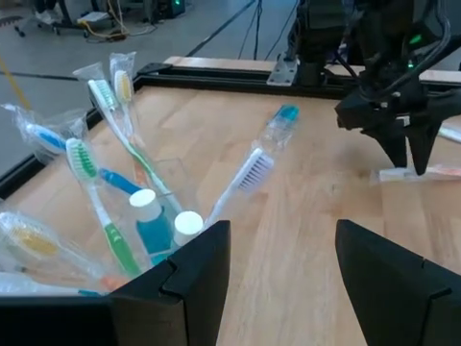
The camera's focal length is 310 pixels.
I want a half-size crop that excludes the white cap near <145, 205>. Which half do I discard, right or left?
left
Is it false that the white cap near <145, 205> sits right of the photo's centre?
yes
